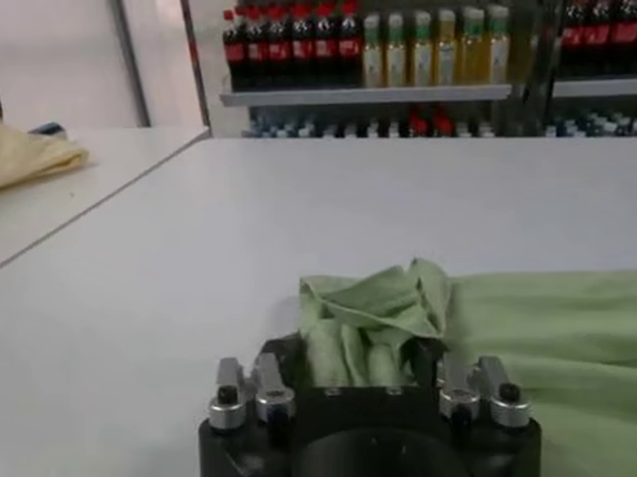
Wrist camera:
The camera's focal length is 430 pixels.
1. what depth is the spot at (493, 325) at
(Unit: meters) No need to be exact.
approx. 0.25 m
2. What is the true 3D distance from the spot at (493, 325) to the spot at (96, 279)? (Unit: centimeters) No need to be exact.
approx. 27 cm
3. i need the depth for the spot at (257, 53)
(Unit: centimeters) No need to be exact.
approx. 135 cm
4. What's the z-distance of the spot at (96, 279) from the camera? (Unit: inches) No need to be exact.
approx. 12 in
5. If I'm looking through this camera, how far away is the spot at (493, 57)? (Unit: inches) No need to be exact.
approx. 49 in
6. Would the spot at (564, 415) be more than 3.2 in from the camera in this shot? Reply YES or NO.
YES
